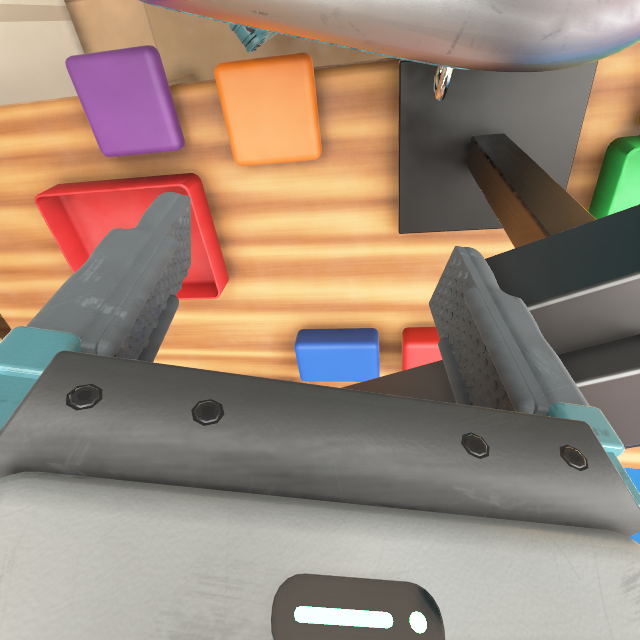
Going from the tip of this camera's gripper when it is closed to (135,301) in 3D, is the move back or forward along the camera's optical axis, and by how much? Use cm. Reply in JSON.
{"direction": "back", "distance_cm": 5.9}

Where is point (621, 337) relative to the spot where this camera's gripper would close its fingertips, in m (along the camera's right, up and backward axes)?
(0.103, -0.031, 0.014)

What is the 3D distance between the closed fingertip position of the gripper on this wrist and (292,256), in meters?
0.34

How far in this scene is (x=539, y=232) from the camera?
0.699 feet

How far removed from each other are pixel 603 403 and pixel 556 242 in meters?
0.06

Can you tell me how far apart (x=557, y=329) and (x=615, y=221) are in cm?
4.8

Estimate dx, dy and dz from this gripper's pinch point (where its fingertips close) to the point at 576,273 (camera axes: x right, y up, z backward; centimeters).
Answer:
(8.6, -0.9, 1.5)

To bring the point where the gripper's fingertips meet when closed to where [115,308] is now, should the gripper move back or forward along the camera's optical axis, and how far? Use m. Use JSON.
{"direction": "back", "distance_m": 0.063}

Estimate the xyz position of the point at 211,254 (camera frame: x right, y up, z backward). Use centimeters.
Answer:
(-12.4, 7.5, -45.9)

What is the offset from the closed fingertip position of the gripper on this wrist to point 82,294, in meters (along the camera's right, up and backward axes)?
(-0.052, -0.019, 0.063)

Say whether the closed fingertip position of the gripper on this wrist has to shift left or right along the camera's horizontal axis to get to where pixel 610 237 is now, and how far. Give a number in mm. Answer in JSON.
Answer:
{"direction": "right", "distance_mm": 102}

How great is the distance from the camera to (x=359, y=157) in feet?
1.34

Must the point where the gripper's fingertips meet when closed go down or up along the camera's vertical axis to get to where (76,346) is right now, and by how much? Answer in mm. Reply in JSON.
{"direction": "down", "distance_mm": 30}

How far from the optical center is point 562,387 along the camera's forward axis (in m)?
0.10

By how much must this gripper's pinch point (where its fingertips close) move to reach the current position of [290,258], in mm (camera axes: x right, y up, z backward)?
(-36, 50, -337)

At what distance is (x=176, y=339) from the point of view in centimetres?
59.2

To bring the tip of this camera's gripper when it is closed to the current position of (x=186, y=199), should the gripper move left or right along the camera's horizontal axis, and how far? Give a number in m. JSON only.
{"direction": "left", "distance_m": 0.045}

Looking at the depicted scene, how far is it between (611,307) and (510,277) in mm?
33

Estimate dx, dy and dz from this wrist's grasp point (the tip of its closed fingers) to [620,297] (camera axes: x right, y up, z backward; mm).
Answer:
(96, -17, 23)

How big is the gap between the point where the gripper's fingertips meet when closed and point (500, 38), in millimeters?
203
